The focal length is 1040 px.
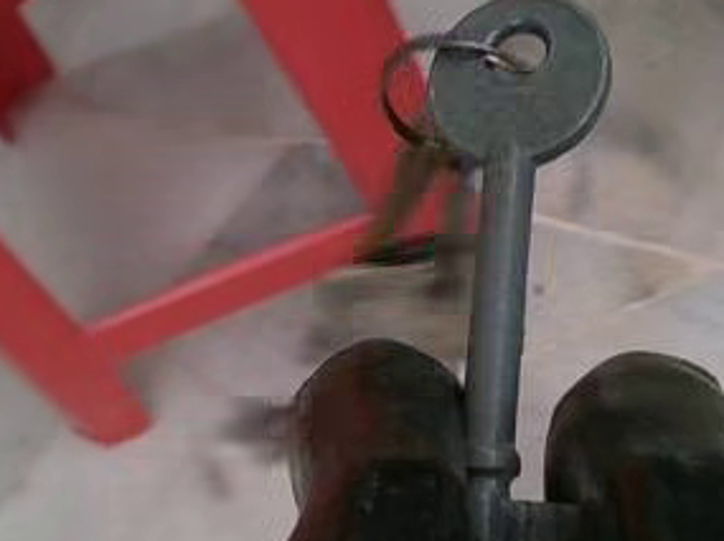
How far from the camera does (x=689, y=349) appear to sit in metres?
0.71

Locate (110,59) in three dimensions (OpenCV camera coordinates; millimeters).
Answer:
(-219, -184, 939)

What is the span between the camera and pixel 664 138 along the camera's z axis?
789mm

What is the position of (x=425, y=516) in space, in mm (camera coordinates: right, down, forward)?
(5, 17, 71)

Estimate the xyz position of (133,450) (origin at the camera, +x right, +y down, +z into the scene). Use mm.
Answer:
(-173, 138, 789)

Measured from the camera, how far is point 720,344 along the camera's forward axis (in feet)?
2.32

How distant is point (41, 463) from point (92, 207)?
21.8 cm

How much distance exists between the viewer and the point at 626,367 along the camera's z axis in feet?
0.30

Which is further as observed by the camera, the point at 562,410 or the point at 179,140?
the point at 179,140

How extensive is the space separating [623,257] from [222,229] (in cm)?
31.9

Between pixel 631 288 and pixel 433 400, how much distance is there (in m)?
0.68

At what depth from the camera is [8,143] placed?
3.054ft

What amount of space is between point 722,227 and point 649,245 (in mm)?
56

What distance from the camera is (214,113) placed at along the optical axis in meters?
0.89

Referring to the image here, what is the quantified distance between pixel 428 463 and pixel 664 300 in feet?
2.26

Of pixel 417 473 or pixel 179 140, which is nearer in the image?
pixel 417 473

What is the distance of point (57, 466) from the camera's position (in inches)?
31.53

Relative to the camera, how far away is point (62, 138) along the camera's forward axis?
917mm

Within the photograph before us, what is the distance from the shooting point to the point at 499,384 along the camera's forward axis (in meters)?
0.09

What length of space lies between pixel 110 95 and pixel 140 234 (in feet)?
0.47
